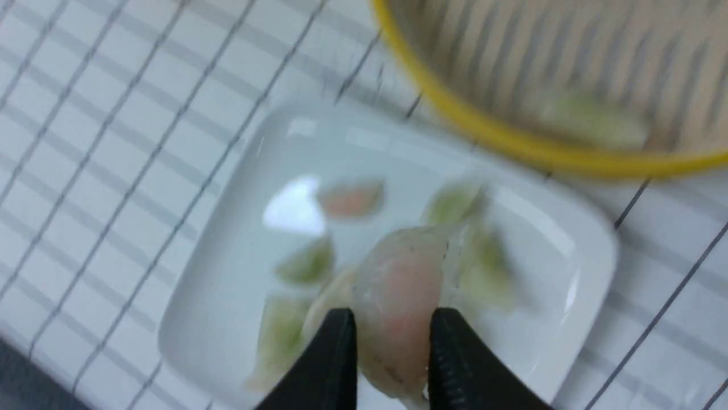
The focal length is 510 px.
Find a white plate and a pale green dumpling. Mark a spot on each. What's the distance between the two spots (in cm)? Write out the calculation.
White plate: pixel (319, 146), depth ≈ 34.1 cm
Pale green dumpling: pixel (304, 268), depth ≈ 33.7 cm
Gap across the image ≈ 8.1 cm
Depth gap = 34.1 - 33.7 = 0.4 cm
Total distance = √(gap across the image² + depth gap²) = √(8.1² + 0.4²) = 8.1 cm
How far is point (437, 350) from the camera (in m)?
0.101
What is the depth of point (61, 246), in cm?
40.2
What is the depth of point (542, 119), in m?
0.300
